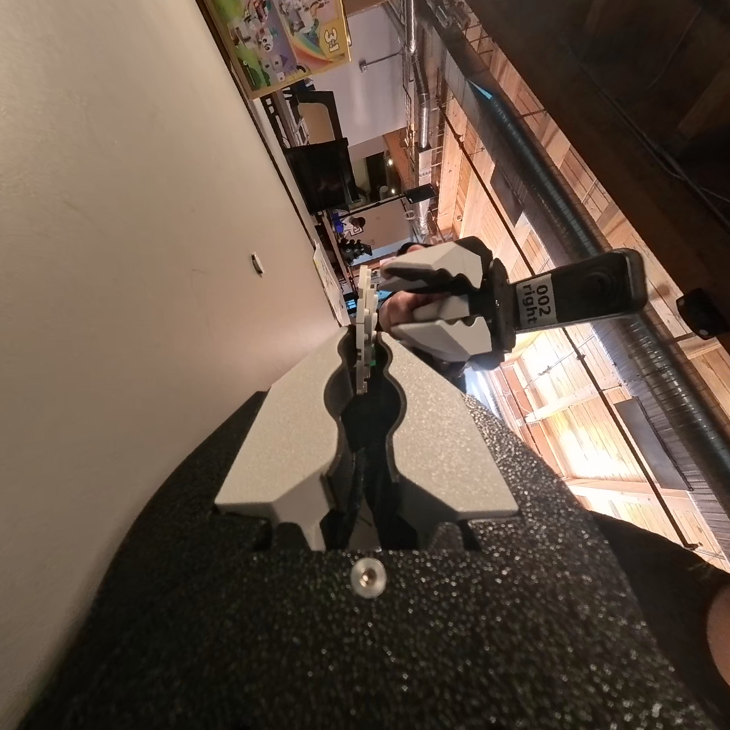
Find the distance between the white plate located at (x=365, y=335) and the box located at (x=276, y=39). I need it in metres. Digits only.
0.447
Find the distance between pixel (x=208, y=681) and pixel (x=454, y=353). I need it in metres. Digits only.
0.166
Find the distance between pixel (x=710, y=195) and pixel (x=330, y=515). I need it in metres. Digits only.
3.193
